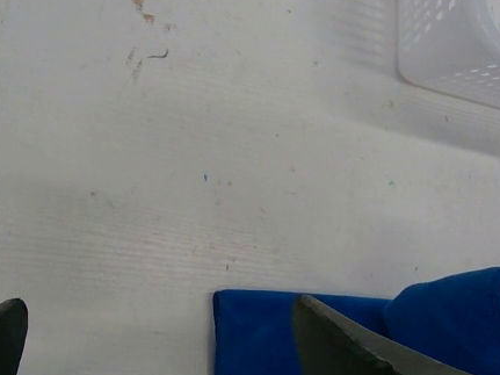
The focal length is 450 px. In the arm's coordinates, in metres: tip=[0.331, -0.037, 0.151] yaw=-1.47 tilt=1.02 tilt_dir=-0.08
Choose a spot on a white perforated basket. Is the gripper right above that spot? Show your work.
White perforated basket: pixel (472, 1)
Spot straight below the gripper: (106, 300)
Gap right in the image ≈ 0.203 m
Gap up in the image ≈ 0.179 m
Image right, in the arm's axes = (cos(yaw), sin(yaw)) = (cos(-1.47), sin(-1.47)) = (0.101, -0.995)
Image up, in the arm's axes = (-sin(yaw), cos(yaw)) = (0.995, 0.101)
Move = gap right × image right + gap up × image up = 0.203 × (0.101, -0.995) + 0.179 × (0.995, 0.101) = (0.199, -0.184) m
New position = tip + move = (0.331, -0.037) + (0.199, -0.184) = (0.530, -0.221) m
Length of the move = √(0.199² + (-0.184)²) = 0.271 m
Lined up (within 0.02 m)? 0.271 ≥ 0.02, so no
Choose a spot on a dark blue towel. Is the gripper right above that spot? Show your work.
Dark blue towel: pixel (480, 323)
Spot straight below the gripper: (106, 300)
Gap right in the image ≈ 0.183 m
Gap up in the image ≈ -0.011 m
Image right, in the arm's axes = (cos(yaw), sin(yaw)) = (cos(-1.47), sin(-1.47)) = (0.101, -0.995)
Image up, in the arm's axes = (-sin(yaw), cos(yaw)) = (0.995, 0.101)
Move = gap right × image right + gap up × image up = 0.183 × (0.101, -0.995) + (-0.011) × (0.995, 0.101) = (0.008, -0.183) m
New position = tip + move = (0.331, -0.037) + (0.008, -0.183) = (0.339, -0.220) m
Length of the move = √(0.008² + (-0.183)²) = 0.183 m
Lined up (within 0.02 m)? 0.183 ≥ 0.02, so no
